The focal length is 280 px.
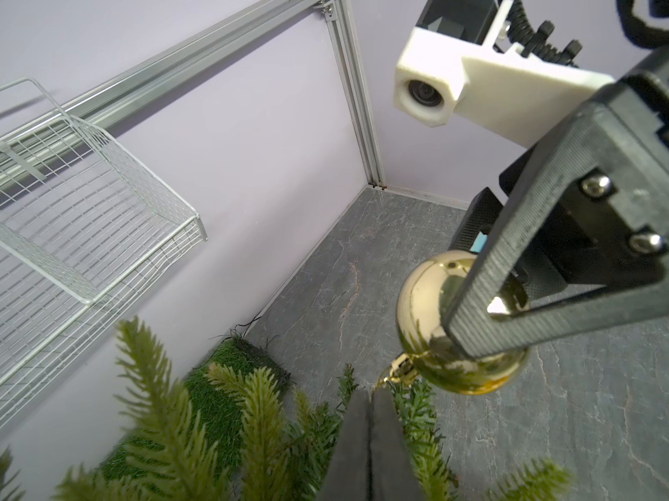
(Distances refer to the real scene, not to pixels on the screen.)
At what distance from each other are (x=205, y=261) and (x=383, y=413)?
477 mm

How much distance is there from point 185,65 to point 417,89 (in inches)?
14.98

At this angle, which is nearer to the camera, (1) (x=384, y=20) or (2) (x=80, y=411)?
(2) (x=80, y=411)

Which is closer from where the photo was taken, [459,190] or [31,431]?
[31,431]

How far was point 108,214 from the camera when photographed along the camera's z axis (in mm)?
387

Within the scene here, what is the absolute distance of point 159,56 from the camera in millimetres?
362

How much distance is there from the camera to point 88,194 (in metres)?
0.366

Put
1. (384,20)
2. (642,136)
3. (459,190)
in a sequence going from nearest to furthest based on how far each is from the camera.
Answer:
(642,136), (384,20), (459,190)

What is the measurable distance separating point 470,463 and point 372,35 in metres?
0.664

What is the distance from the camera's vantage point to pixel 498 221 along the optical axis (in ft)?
0.287

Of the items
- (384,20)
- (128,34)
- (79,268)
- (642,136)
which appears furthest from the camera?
(384,20)

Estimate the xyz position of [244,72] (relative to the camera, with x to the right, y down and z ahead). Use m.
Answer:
(-0.137, -0.260, 0.455)

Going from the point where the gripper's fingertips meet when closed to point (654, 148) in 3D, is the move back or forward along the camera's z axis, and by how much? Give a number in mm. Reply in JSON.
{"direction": "back", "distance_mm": 25}

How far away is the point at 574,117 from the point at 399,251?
509 mm

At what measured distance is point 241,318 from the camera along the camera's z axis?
1.894 ft

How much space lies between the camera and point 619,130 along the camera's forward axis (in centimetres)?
7.1

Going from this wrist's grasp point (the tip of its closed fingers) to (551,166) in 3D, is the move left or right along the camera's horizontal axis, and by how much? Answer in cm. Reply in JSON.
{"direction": "right", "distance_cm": 5.3}

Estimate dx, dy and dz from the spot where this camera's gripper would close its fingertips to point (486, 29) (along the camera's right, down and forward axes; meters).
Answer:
(0.052, -0.135, 0.014)

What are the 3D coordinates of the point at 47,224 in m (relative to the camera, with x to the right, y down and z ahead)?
(-0.315, -0.027, 0.348)

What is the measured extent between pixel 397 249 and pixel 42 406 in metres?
0.561

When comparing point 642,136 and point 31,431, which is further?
point 31,431

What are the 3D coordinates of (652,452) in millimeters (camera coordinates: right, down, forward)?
(361, 215, 283)

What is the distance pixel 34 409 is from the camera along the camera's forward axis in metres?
0.391

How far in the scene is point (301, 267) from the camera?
63.4 centimetres

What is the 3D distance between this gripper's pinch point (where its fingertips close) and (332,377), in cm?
39.2

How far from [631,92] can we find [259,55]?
50.7 cm

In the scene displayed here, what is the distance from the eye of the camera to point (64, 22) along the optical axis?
0.307 meters
